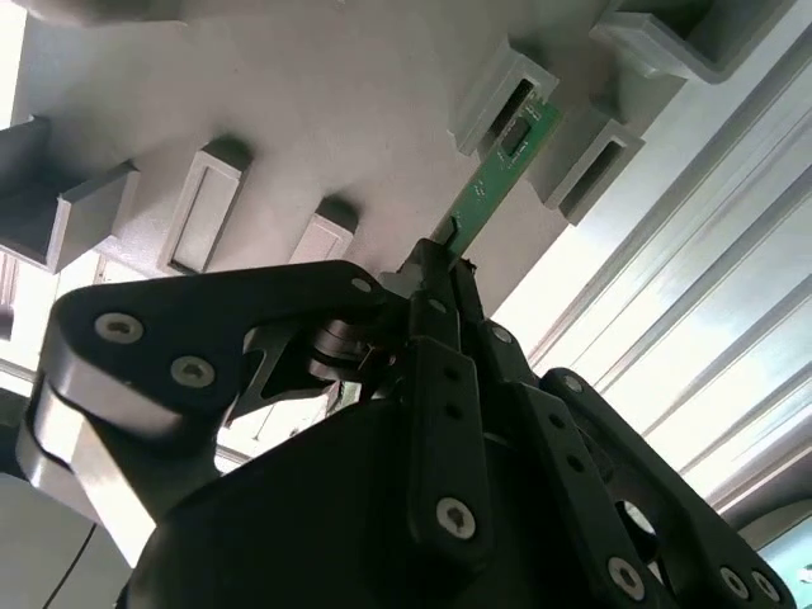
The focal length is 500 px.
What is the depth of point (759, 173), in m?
0.194
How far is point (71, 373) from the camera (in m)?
0.069
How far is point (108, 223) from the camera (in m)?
0.202
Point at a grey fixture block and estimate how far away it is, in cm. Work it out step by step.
Location: (212, 184)
Opposite edges: (180, 198), (227, 216)
Size in pixels = √((227 − 180)² + (216 − 198)²) = 50 px
True size ≈ 1.8 cm
Distance from the camera = focal length × true size ÷ size in pixels = 500 × 1.8 ÷ 50 = 18.0 cm
